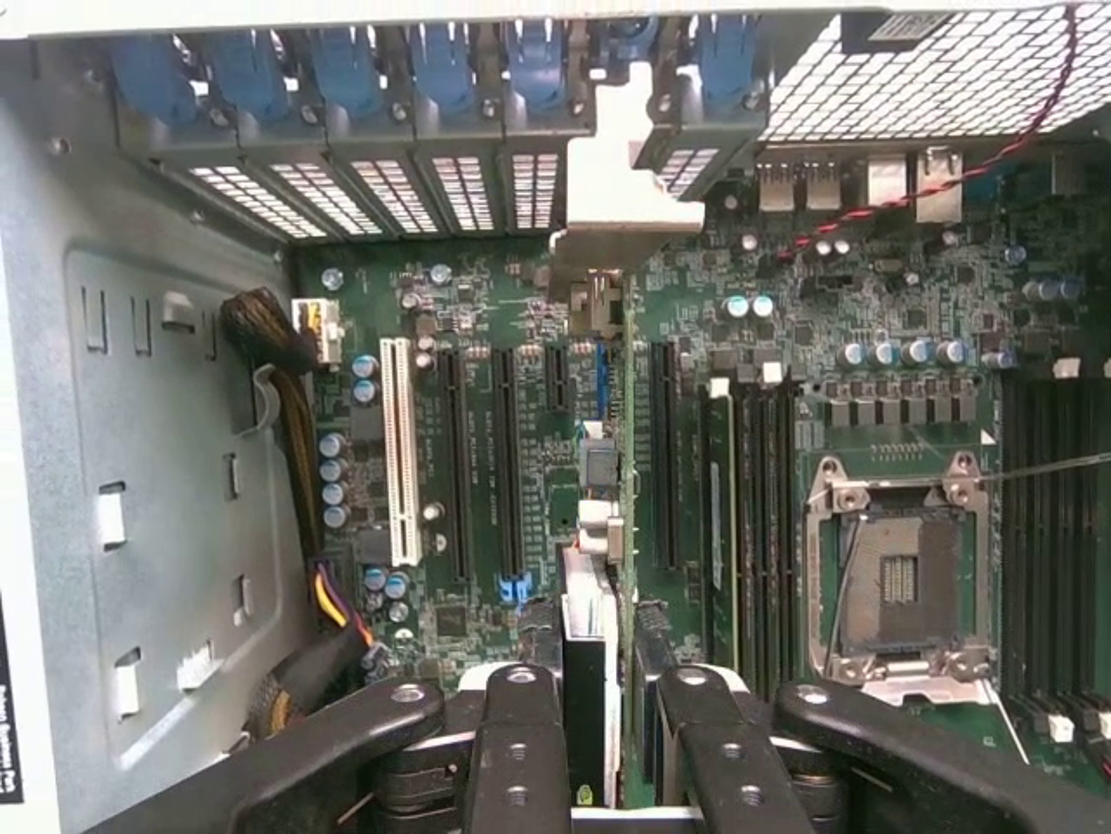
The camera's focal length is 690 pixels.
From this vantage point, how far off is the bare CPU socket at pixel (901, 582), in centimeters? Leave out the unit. 27.6
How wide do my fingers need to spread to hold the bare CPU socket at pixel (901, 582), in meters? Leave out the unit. 0.077
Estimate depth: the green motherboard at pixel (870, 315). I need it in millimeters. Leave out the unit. 271
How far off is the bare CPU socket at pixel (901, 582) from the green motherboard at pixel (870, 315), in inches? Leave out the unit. 4.3
